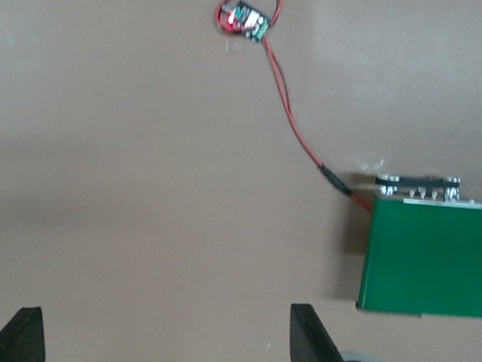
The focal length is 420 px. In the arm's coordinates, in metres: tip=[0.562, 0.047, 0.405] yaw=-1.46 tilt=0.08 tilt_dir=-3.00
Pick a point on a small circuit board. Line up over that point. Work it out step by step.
Small circuit board: pixel (246, 22)
Spot straight below the gripper: (187, 152)
Offset right in the picture ≈ 0.080 m
Offset up in the picture ≈ 0.169 m
Picture right, in the arm's axes = (cos(yaw), sin(yaw)) = (cos(-1.46), sin(-1.46)) = (0.111, -0.994)
Picture up, in the arm's axes = (-sin(yaw), cos(yaw)) = (0.994, 0.111)
Move = offset right * picture right + offset up * picture up = 0.080 * (0.111, -0.994) + 0.169 * (0.994, 0.111) = (0.177, -0.061) m
Goal = tip + move = (0.562, 0.047) + (0.177, -0.061) = (0.739, -0.014) m
Distance to move = sqrt(0.177^2 + (-0.061)^2) = 0.187 m
Lined up already (within 0.02 m)? 0.187 >= 0.02, so no
